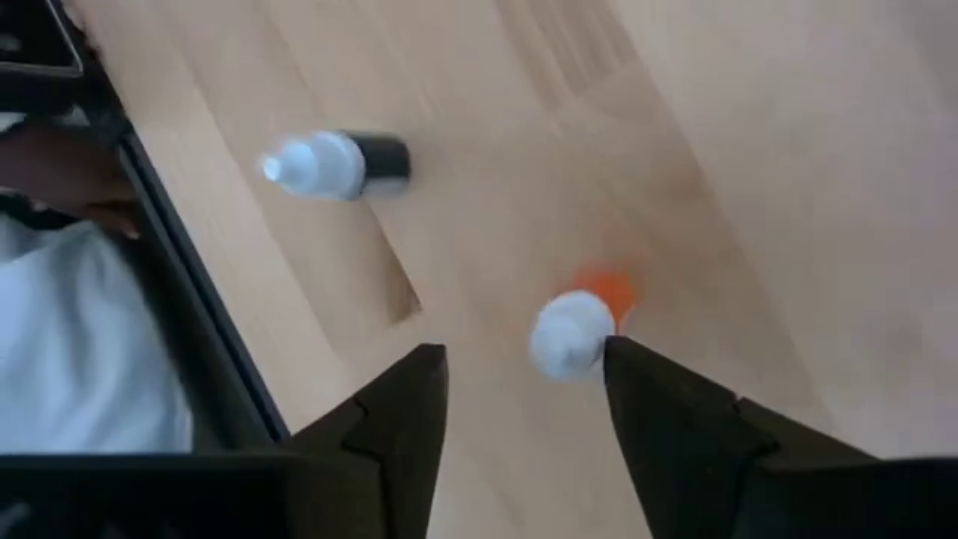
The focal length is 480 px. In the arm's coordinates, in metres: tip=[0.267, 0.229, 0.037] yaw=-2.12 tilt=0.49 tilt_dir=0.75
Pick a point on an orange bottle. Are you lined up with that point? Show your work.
Orange bottle: pixel (577, 325)
Where the gripper would land: (528, 353)
Gap right in the picture ≈ 0.011 m
Gap up in the picture ≈ 0.008 m
Picture right, in the arm's axes = (cos(yaw), sin(yaw)) = (cos(-2.12), sin(-2.12)) = (-0.522, -0.853)
Picture up, in the arm's axes = (-sin(yaw), cos(yaw)) = (0.853, -0.522)
Move = gap right · picture right + gap up · picture up = 0.011 · (-0.522, -0.853) + 0.008 · (0.853, -0.522) = (0.001, -0.014) m
New position = tip + move = (0.267, 0.229) + (0.001, -0.014) = (0.268, 0.215) m
Length of the move = √(0.001² + (-0.014)²) = 0.014 m
Lined up (within 0.02 m)? 0.014 < 0.02, so yes
